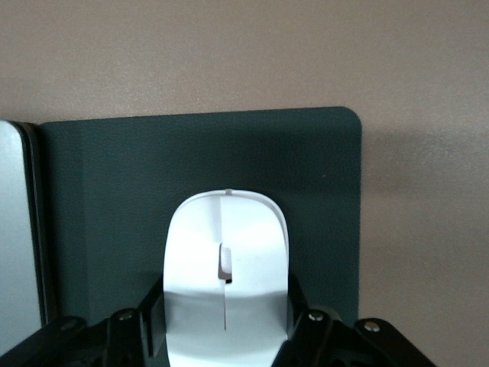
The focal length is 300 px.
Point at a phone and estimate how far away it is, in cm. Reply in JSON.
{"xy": [27, 306], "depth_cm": 14.5}
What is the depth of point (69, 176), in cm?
14.4
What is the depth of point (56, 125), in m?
0.141
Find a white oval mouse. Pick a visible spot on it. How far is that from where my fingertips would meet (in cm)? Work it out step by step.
Where the fingertips would meet: pixel (228, 298), depth ~ 16.4 cm
White oval mouse: pixel (226, 264), depth ~ 13.0 cm
Forward = object depth - fingertip depth = 13.0 - 16.4 = -3.4 cm
Right of the fingertips ~ 0.1 cm
Down from the fingertips ~ -2.8 cm
Straight-line distance = sqrt(forward**2 + right**2 + down**2) = sqrt((-3.4)**2 + 0.1**2 + (-2.8)**2) = 4.4 cm
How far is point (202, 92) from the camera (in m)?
0.138
